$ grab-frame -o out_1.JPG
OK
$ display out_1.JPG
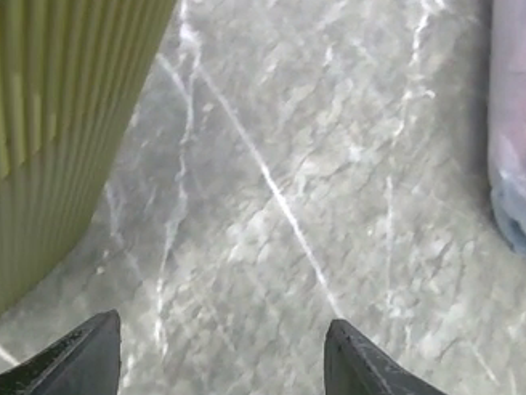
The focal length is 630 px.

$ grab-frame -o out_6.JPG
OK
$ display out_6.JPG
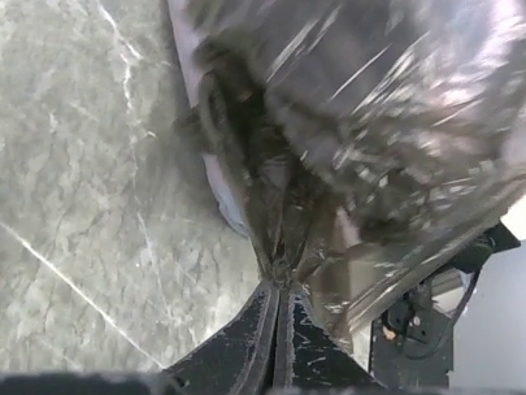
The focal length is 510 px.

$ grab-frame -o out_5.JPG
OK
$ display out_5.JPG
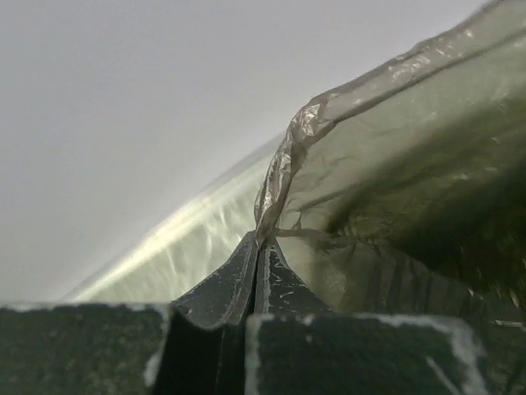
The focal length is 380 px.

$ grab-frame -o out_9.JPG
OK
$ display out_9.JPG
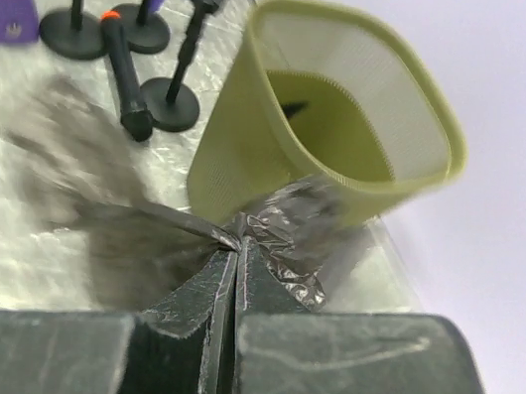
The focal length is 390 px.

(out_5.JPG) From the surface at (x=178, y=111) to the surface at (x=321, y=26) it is 0.23m.
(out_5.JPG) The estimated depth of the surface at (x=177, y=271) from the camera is 0.58m.
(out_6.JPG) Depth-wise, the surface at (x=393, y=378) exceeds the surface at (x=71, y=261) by 0.12m.
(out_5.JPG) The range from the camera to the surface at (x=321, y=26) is 0.52m.
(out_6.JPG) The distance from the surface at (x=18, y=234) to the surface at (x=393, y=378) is 0.37m.
